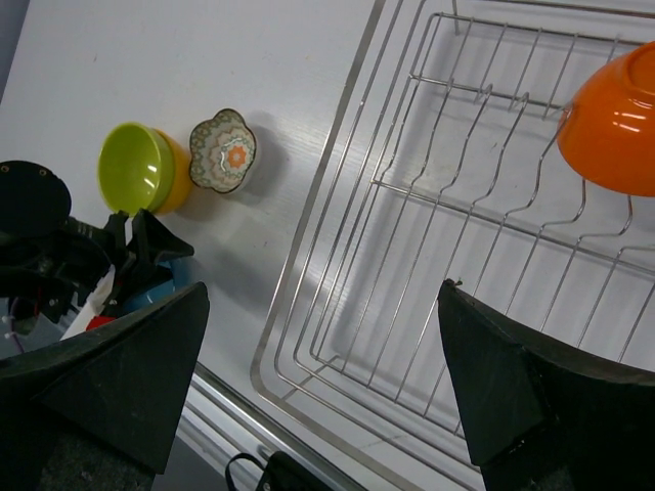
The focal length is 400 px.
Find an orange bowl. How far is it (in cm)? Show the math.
Pixel: (606, 138)
Opposite edges: (606, 64), (606, 187)
Apparent span = 187 − 64 = 123 px
Actual span ≈ 8.5 cm
Distance from the camera = focal length × actual span ÷ apparent span = 400 × 8.5 ÷ 123 = 27.6 cm
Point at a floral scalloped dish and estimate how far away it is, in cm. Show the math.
Pixel: (223, 143)
Opposite edges: (222, 192), (225, 110)
Apparent span = √((225 − 222)² + (192 − 110)²) = 82 px
Actual span ≈ 9.7 cm
Distance from the camera = focal length × actual span ÷ apparent span = 400 × 9.7 ÷ 82 = 47.3 cm
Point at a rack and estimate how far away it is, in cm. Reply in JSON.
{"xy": [451, 184], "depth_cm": 38.7}
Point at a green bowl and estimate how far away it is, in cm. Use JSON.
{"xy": [135, 163], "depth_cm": 51.0}
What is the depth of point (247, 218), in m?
0.493
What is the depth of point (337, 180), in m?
0.444
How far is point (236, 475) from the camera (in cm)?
48.2
